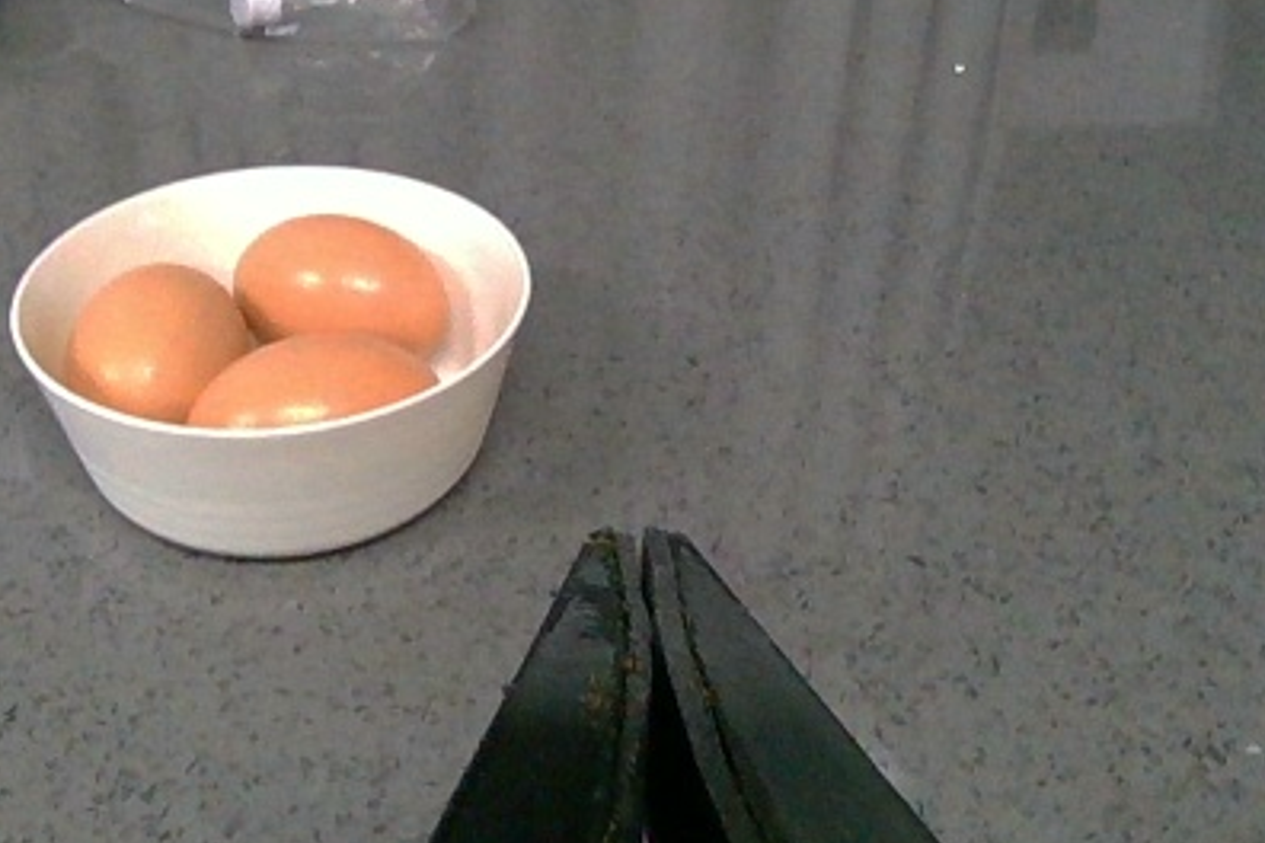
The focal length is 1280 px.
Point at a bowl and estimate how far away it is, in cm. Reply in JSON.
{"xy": [305, 490], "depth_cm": 26.3}
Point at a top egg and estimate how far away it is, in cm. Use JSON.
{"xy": [314, 269], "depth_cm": 32.1}
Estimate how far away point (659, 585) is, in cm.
9.1
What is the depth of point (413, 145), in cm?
48.4
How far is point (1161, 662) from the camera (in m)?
0.263
